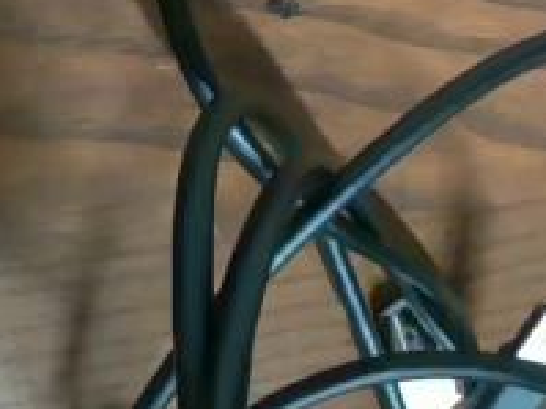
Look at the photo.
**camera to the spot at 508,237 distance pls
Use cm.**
21.1 centimeters

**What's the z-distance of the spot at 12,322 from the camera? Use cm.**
14.4 centimeters

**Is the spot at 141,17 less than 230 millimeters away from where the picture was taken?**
yes

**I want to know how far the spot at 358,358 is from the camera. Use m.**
0.174 meters

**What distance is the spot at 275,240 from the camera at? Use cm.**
10.3 centimeters

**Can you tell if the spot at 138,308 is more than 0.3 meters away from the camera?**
no

